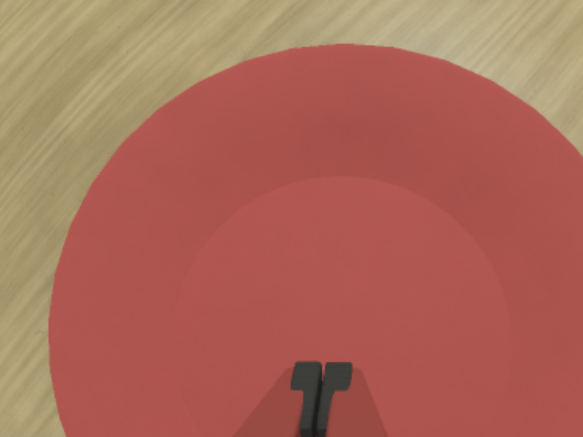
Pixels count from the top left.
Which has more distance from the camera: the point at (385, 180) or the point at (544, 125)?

the point at (385, 180)

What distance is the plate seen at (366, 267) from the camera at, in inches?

7.3 in

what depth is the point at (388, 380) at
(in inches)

6.9 in

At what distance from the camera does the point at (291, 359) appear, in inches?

7.2 in

